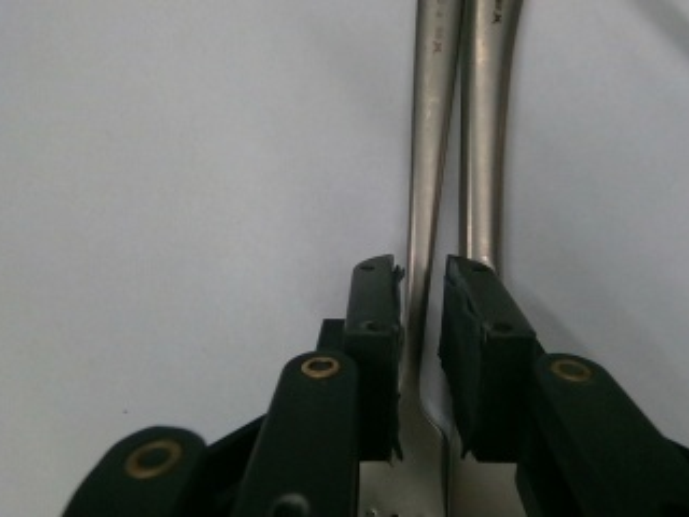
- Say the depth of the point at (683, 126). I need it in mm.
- 120 mm
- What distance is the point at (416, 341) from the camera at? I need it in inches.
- 3.8 in
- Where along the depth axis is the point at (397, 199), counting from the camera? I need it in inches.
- 4.9 in
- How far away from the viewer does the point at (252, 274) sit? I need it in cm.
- 12.7 cm
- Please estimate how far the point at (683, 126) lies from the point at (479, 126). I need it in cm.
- 5.5 cm
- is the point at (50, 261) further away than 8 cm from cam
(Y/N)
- Y
